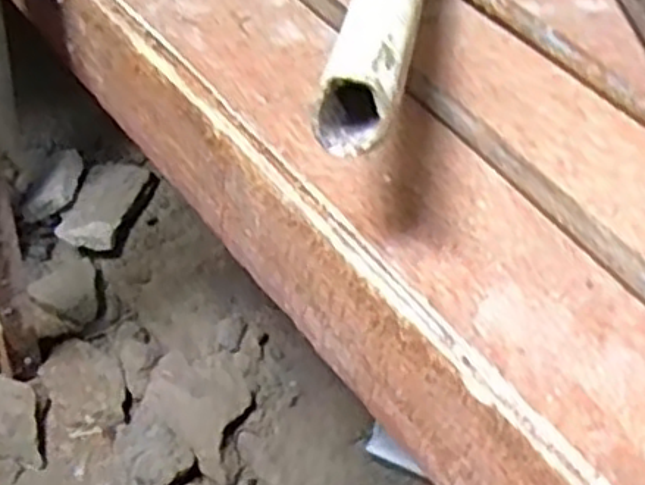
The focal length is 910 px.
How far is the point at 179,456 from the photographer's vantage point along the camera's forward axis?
93.1 centimetres

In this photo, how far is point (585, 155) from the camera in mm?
320

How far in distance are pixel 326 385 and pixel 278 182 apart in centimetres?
68.3

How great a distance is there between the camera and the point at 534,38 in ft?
1.159

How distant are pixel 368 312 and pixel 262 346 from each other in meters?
0.723

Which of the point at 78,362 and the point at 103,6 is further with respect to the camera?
the point at 78,362

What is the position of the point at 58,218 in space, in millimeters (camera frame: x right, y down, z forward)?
(-335, -31, 1132)

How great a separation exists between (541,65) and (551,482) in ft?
0.547

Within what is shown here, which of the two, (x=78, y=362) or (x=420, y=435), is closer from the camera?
(x=420, y=435)

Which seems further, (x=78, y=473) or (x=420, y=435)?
(x=78, y=473)

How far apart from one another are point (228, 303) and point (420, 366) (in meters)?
0.784

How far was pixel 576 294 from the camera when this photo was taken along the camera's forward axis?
10.86 inches

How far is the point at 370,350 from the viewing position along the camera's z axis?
0.993 ft

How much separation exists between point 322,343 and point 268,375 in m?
0.665

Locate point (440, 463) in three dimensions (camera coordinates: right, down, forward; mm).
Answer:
(37, 71, 292)

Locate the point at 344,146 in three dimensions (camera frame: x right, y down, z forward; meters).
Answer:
(0.006, -0.026, 0.249)

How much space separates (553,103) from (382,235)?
93mm

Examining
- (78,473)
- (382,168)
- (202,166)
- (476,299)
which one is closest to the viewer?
(476,299)

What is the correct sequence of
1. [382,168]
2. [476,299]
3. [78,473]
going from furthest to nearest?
[78,473] > [382,168] > [476,299]

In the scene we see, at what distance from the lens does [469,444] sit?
27.5 cm

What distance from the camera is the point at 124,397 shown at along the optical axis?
0.991 meters

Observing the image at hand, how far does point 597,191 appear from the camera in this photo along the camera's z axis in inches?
12.13

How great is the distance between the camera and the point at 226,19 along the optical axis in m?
0.363
